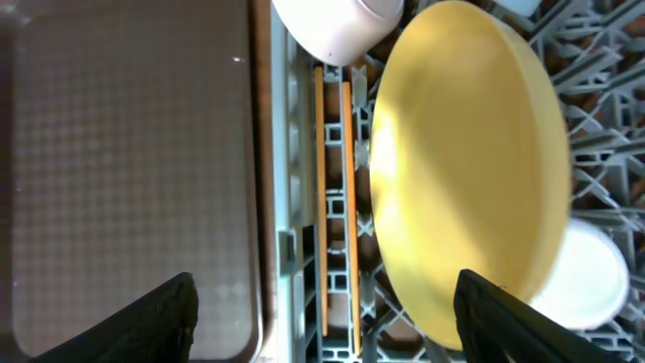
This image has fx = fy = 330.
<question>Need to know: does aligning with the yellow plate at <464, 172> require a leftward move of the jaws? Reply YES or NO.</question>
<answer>NO</answer>
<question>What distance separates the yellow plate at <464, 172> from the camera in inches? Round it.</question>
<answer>Around 8 in</answer>
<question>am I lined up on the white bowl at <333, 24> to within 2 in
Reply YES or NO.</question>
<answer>NO</answer>
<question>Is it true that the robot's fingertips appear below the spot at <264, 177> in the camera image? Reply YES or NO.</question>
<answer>YES</answer>
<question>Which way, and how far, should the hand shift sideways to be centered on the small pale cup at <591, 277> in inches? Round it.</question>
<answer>Right: 5 in</answer>
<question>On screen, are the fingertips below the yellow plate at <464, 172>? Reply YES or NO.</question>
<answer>YES</answer>
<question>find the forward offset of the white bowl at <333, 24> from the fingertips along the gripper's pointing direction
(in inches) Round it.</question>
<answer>Around 7 in</answer>
